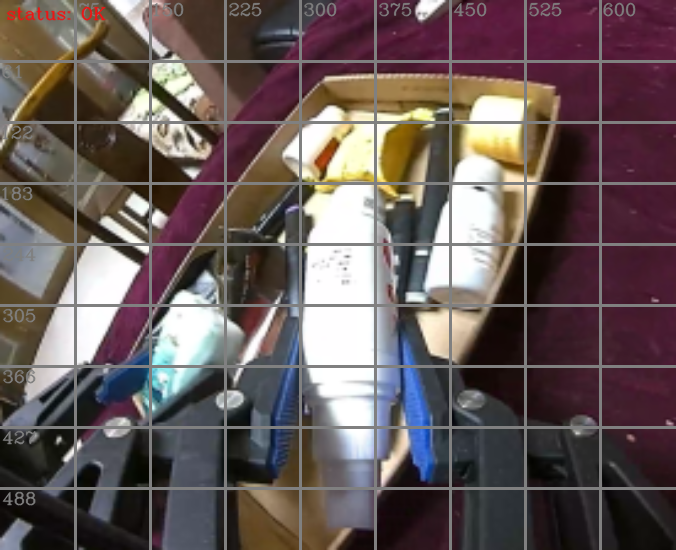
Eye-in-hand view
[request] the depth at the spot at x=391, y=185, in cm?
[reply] The distance between the lens and the spot at x=391, y=185 is 22.6 cm.
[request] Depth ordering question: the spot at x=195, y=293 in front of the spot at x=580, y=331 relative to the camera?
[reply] no
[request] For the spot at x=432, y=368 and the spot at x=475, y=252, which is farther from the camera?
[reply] Comparing the spot at x=475, y=252 and the spot at x=432, y=368, the more distant object is the spot at x=475, y=252.
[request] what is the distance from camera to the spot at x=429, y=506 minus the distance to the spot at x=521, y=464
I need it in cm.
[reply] The front-to-back separation from the spot at x=521, y=464 back to the spot at x=429, y=506 is 9.5 cm.
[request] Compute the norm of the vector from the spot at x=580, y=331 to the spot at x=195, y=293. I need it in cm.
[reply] The segment joining the spot at x=580, y=331 and the spot at x=195, y=293 has a length of 22.8 cm.
